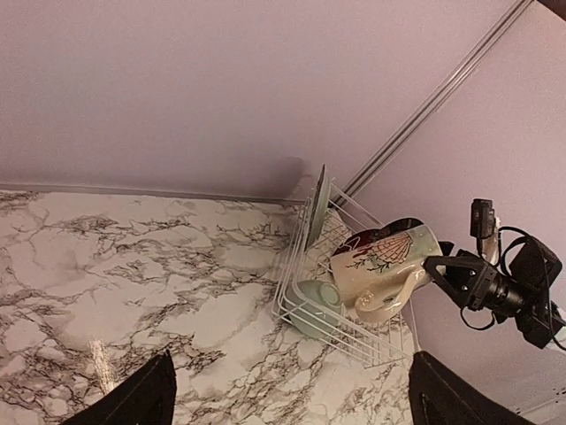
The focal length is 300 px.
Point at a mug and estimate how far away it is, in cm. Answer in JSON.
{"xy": [378, 274], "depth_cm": 34.0}
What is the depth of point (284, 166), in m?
0.709
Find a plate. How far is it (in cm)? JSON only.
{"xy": [317, 212], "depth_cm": 57.2}
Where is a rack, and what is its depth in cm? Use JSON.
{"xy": [380, 344], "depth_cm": 64.1}
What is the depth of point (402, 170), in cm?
84.4
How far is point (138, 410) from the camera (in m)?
0.065
